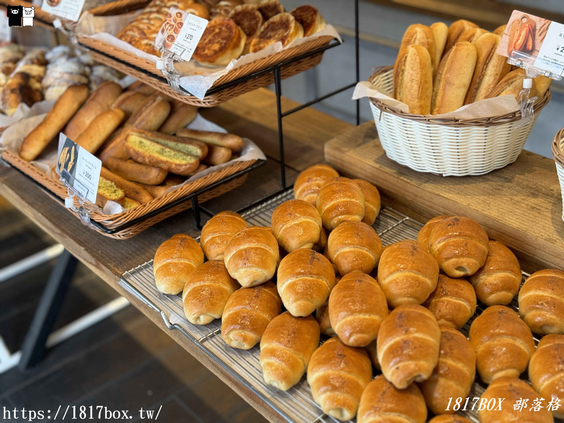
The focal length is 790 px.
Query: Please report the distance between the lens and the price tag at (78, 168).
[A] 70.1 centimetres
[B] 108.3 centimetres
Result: [B] 108.3 centimetres
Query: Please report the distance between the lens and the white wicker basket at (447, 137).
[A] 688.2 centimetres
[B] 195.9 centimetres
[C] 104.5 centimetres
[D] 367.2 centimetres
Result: [C] 104.5 centimetres
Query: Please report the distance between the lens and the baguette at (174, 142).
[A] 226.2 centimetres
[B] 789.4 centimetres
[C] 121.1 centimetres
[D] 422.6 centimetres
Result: [C] 121.1 centimetres
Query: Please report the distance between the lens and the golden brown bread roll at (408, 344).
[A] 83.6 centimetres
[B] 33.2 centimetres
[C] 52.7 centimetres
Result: [A] 83.6 centimetres
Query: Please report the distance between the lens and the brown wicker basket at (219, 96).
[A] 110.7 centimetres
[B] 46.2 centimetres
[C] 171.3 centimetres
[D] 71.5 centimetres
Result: [A] 110.7 centimetres
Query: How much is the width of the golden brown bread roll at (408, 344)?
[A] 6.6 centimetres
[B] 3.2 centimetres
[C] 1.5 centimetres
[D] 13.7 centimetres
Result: [A] 6.6 centimetres
